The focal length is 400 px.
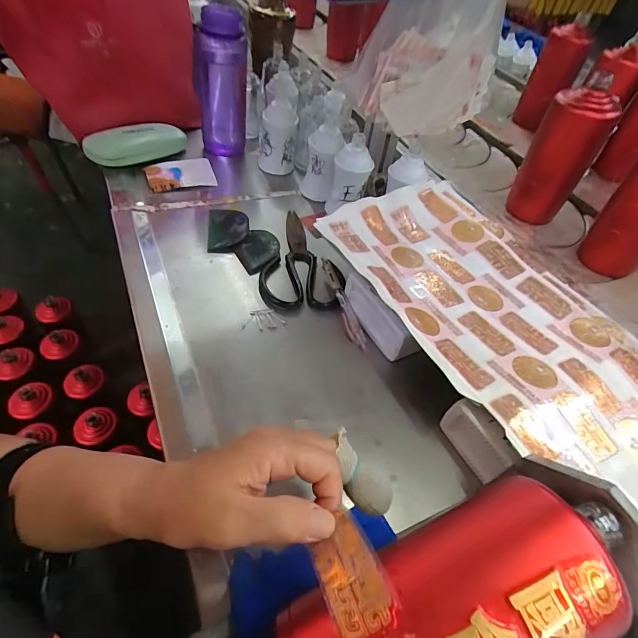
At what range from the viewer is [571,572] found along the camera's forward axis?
0.631 feet

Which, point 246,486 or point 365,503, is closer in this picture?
point 246,486

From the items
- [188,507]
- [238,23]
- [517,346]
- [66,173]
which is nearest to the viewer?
[188,507]

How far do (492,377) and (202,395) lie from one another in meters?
0.29

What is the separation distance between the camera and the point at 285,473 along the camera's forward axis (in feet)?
0.77

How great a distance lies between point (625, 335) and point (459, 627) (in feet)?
1.26

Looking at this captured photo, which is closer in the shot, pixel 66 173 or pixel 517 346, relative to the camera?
pixel 517 346

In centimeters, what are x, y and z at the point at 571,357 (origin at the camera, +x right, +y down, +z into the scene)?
(25.1, 3.8, 40.1)

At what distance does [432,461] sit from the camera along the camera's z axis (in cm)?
37.8

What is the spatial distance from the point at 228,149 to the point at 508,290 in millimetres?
492

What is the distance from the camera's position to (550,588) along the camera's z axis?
0.622 ft

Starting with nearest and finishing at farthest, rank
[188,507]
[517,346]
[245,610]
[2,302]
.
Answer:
[188,507]
[245,610]
[517,346]
[2,302]

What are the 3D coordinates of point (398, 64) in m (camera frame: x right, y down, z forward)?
(0.090, -0.290, 0.457)

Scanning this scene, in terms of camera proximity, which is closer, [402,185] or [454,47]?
[454,47]

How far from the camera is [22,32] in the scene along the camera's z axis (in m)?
0.54

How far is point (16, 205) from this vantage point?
5.008 feet

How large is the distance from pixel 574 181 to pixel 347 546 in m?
0.59

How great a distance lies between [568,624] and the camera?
186mm

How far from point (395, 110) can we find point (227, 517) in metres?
0.47

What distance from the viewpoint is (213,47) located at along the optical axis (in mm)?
557

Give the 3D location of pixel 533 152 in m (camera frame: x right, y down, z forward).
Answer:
(0.302, -0.234, 0.567)

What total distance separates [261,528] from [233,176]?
0.58 metres

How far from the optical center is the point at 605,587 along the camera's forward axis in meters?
0.19
